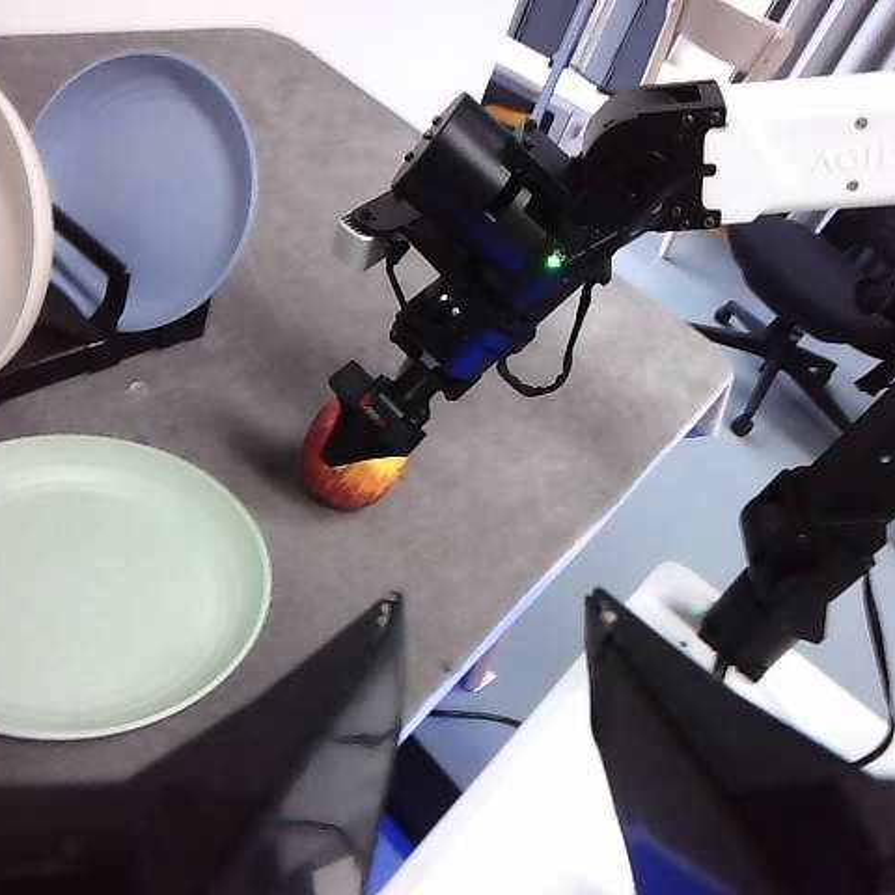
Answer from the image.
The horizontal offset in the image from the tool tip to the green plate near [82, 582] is 23 centimeters left.
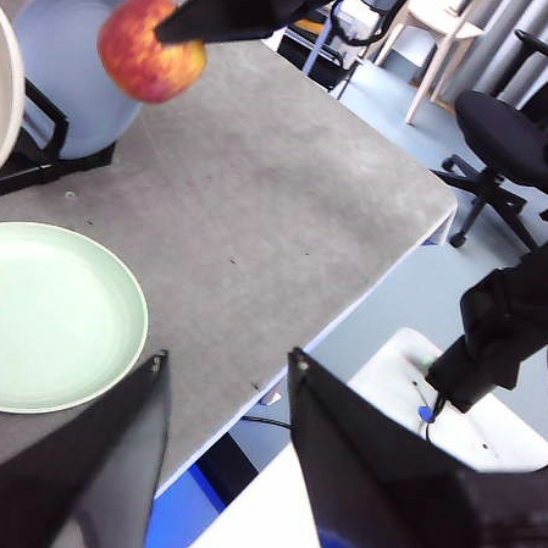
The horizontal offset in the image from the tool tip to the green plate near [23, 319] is 18 centimeters left.
